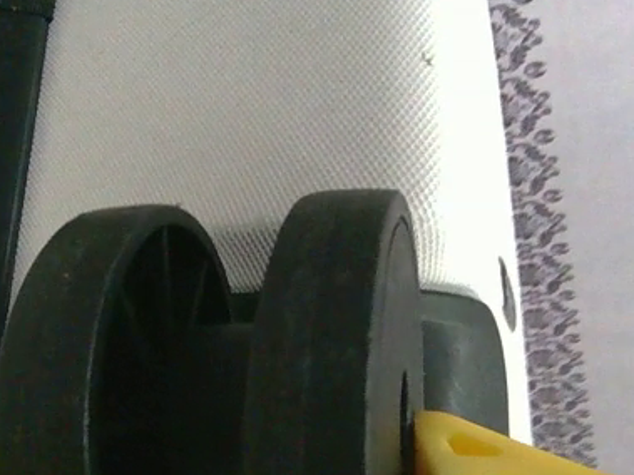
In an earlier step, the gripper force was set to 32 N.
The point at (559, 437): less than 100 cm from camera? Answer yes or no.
yes

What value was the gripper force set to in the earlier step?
The gripper force was set to 32 N.

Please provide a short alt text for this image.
Close-up of rounded parts against a textured surface

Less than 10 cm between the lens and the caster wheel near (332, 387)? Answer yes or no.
yes

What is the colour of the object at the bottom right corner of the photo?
The object at the bottom right corner is yellow.

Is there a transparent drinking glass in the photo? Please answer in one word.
No

